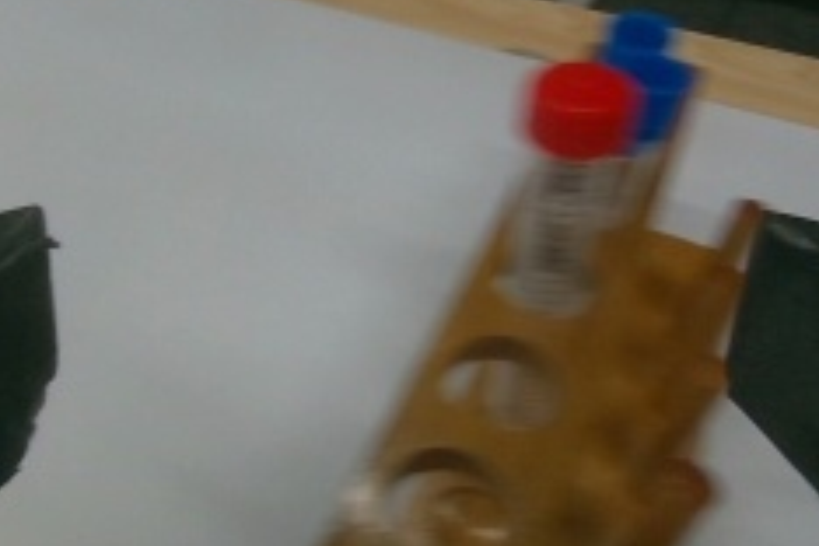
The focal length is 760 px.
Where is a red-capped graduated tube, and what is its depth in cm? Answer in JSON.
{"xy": [586, 92], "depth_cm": 14.2}
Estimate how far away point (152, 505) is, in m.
0.22
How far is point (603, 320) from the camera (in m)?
0.16
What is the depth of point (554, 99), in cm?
14.1
